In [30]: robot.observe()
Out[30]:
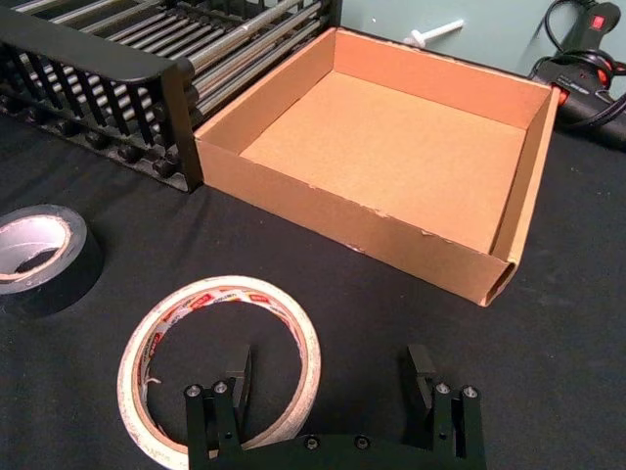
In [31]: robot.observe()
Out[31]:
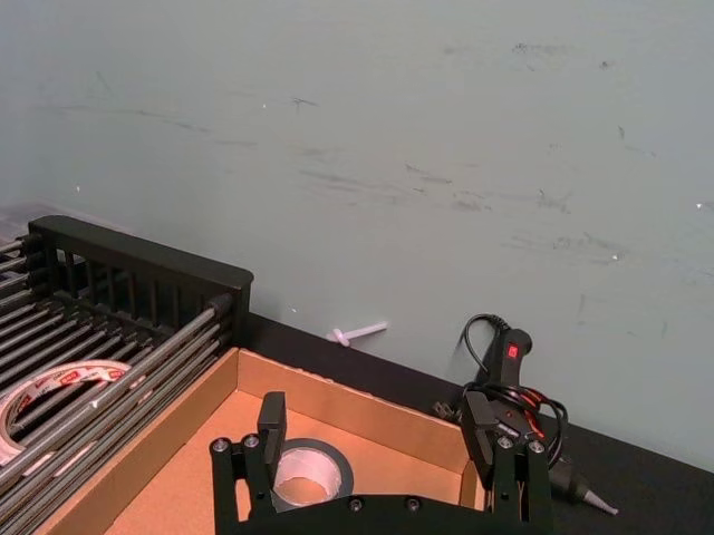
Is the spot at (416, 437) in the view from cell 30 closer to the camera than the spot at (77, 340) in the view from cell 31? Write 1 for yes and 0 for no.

1

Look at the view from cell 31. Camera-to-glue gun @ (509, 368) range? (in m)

0.35

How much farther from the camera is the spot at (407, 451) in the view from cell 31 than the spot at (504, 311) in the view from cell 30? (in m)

0.12

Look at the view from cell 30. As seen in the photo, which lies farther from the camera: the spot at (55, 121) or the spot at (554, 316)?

spot at (55, 121)

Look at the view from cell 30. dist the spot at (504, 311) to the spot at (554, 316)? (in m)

0.03

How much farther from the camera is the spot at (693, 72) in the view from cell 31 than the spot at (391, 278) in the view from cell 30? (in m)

0.06

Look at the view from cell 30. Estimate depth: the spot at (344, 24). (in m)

0.47

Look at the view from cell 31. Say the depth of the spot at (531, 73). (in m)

0.31

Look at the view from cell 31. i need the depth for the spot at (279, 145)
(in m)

0.40

